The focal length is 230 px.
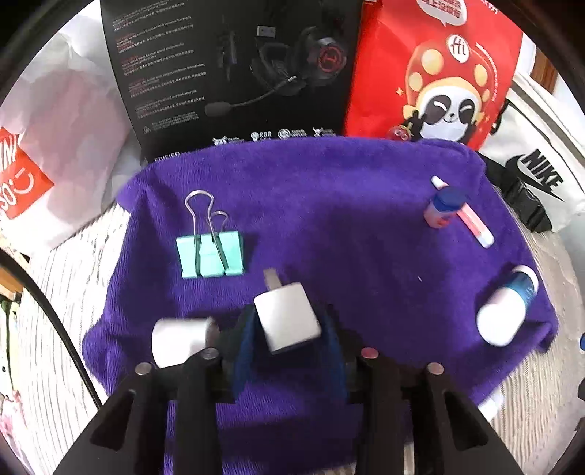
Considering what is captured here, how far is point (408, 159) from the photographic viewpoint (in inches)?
6.94

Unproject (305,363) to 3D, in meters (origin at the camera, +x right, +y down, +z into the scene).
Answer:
(0.009, 0.061, 0.114)

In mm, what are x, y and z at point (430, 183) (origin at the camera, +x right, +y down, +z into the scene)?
(144, -71, 187)

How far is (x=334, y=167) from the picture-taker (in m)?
0.175

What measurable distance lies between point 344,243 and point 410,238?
0.056 m

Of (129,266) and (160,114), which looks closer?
(129,266)

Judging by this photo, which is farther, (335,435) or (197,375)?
(335,435)

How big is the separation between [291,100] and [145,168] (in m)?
0.139

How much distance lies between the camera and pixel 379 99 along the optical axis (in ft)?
0.527

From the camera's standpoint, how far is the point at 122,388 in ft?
0.163

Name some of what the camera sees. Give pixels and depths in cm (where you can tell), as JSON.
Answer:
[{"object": "pink tube", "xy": [471, 218], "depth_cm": 15.8}, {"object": "green clip", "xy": [210, 254], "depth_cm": 13.2}, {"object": "white bottle", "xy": [506, 310]}, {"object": "purple towel", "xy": [328, 204], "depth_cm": 17.0}, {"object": "white cylinder", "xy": [181, 339], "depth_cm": 9.4}, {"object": "small jar", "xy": [444, 208], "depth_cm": 14.0}]

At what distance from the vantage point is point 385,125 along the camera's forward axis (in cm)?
18.3

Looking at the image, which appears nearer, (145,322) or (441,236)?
(145,322)

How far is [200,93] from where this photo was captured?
14.2cm

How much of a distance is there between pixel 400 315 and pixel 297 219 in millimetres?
98

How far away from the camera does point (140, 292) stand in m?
0.111

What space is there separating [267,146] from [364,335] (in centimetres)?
15.1

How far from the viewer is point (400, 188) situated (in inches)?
7.15
